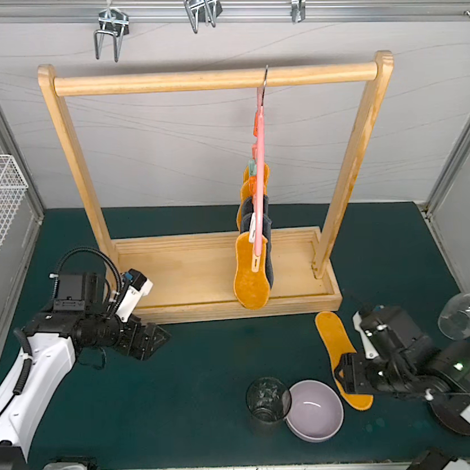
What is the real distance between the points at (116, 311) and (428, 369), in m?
0.52
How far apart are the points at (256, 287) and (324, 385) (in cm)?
24.0
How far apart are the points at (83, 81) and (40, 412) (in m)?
0.47
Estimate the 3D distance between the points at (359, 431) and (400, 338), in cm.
37.9
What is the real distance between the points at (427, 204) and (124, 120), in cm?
92.7
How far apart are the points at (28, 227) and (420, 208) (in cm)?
118.3
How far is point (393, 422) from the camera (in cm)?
84.7
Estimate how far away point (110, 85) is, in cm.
62.7
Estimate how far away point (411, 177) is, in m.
1.21
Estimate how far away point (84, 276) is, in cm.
68.8
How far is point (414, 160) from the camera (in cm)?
115.2
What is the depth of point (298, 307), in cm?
99.8
